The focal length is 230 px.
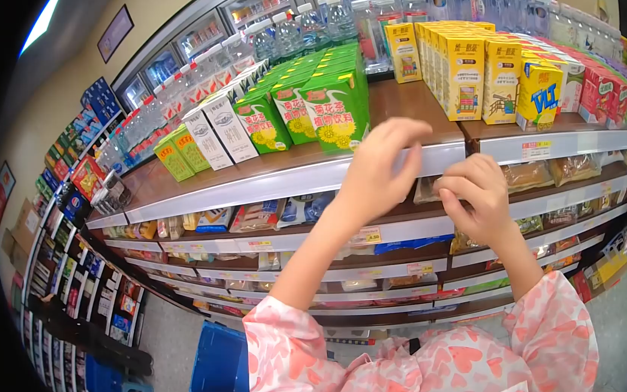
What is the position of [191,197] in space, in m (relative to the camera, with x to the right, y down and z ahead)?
(-0.257, 0.002, 0.438)

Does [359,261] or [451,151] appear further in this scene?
[359,261]

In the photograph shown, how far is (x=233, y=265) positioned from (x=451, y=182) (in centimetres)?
73.4

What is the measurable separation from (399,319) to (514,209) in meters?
1.078

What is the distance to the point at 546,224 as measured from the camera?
392 millimetres

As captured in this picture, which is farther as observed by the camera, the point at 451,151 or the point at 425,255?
the point at 425,255

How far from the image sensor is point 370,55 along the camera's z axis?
472 millimetres

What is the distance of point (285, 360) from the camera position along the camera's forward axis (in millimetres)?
233

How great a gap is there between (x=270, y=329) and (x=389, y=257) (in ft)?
1.296

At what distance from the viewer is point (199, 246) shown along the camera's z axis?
617mm

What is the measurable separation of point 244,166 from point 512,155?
0.458m

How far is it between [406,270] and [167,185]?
0.922 m

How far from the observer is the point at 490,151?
0.246m

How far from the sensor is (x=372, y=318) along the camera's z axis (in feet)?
3.742

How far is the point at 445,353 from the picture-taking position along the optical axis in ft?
0.714

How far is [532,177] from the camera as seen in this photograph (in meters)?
0.309

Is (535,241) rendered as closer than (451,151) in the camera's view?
No

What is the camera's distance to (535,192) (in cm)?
30.6

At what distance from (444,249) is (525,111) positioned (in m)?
0.410

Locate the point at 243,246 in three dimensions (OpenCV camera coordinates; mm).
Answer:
(-176, 124, 544)

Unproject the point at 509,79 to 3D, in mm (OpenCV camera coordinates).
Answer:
(261, -165, 200)
